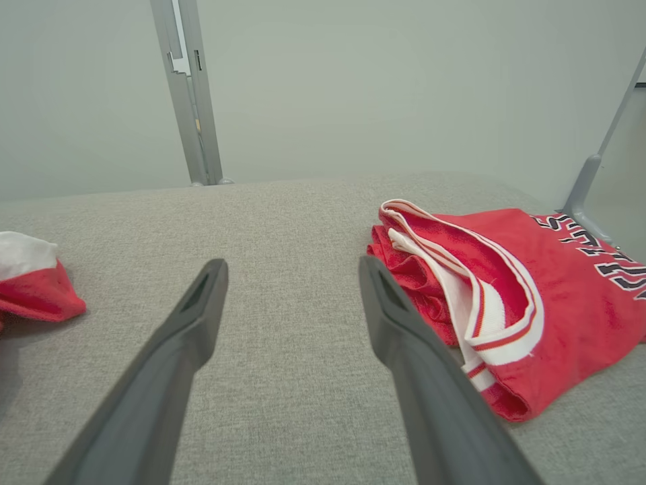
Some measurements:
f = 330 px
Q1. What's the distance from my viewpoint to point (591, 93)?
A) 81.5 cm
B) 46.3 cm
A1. A

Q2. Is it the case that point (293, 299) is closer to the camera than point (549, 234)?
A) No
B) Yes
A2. B

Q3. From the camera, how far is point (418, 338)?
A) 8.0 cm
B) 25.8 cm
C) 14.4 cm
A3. A

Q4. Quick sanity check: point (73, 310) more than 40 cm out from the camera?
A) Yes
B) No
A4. B

